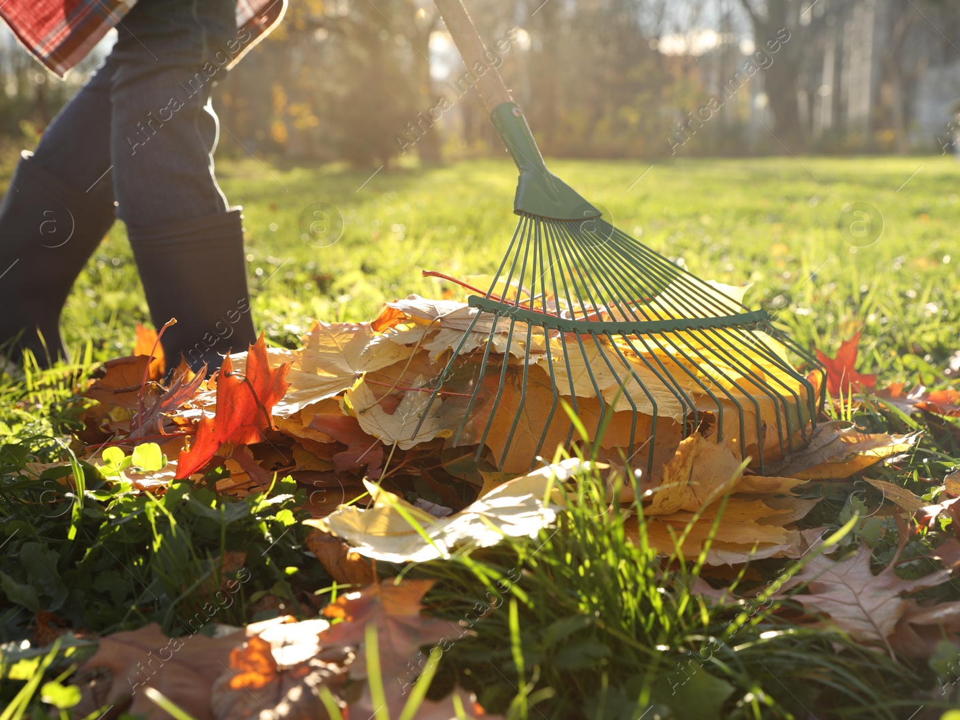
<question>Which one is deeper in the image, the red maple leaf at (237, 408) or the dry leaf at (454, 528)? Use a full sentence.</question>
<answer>Between the dry leaf at (454, 528) and the red maple leaf at (237, 408), the greater distance from the camera belongs to the red maple leaf.</answer>
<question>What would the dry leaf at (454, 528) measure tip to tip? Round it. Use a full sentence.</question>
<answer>Taking its longest dimension, the dry leaf at (454, 528) measures about 0.20 m.</answer>
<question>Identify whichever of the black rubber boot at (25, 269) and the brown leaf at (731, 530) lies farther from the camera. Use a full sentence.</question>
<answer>Of the black rubber boot at (25, 269) and the brown leaf at (731, 530), the one farther from the camera is the black rubber boot.</answer>
